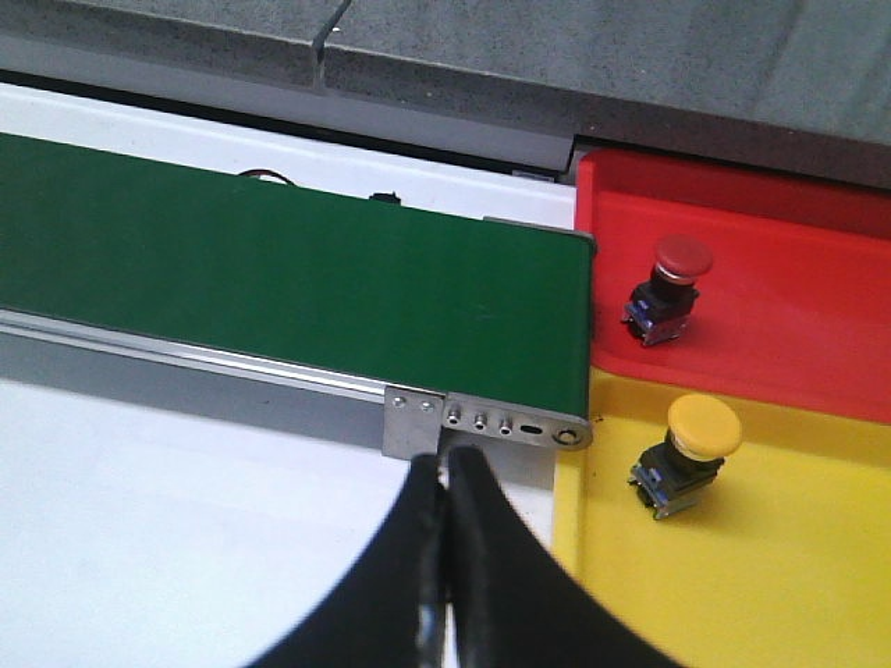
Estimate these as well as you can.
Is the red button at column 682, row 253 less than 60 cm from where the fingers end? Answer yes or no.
yes

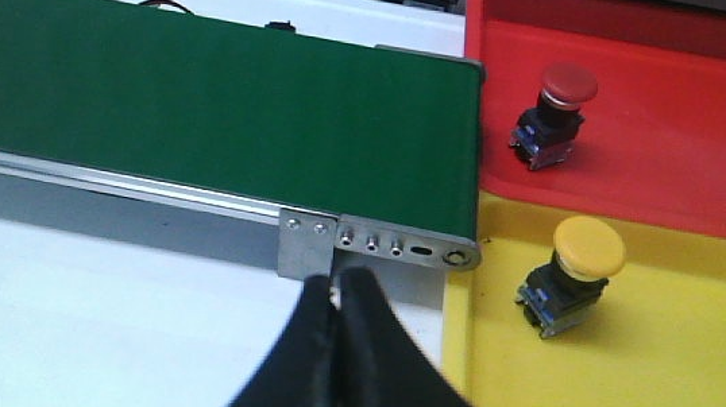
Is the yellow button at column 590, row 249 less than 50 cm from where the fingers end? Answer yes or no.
yes

